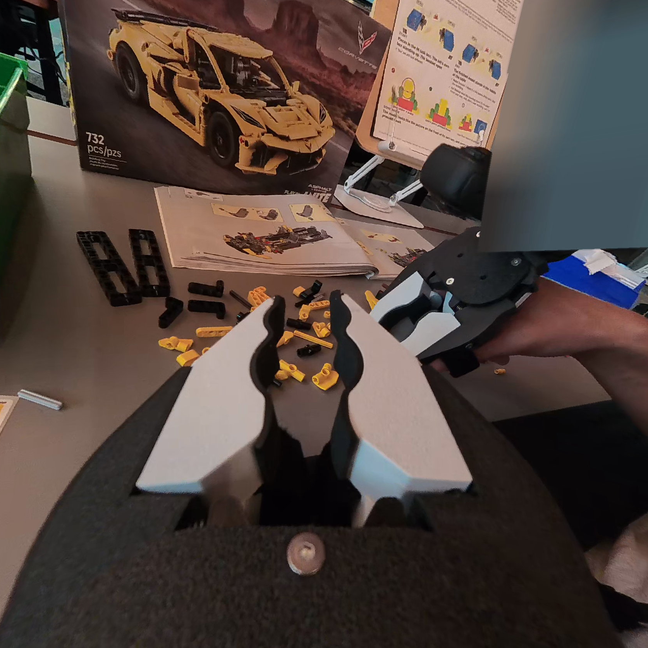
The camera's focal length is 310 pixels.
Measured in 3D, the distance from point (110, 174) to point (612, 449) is 65 cm.
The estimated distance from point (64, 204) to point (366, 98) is 45 cm.
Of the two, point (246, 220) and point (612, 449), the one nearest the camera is point (612, 449).
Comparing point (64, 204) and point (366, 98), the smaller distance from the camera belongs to point (64, 204).
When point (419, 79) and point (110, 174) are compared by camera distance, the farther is point (419, 79).
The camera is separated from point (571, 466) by 27 cm.
